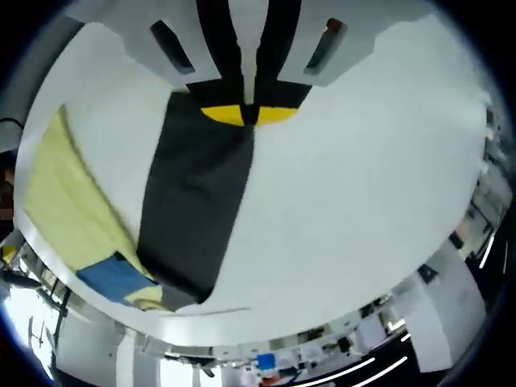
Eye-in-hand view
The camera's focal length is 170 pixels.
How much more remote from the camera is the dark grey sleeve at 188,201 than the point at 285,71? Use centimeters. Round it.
11 cm
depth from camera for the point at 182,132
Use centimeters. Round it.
13 cm
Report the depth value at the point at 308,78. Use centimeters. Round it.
6 cm
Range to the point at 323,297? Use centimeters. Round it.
37 cm
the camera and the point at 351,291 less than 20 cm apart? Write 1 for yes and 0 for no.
0
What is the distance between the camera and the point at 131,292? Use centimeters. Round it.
26 cm
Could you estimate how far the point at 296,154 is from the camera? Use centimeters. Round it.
15 cm
